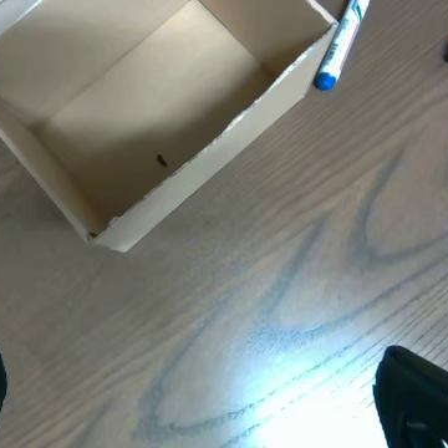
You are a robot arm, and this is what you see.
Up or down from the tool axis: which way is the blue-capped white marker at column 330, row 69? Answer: up
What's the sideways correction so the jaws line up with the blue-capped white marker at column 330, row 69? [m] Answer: 0.113 m to the right
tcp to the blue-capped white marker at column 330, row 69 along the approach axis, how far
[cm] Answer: 26.6 cm
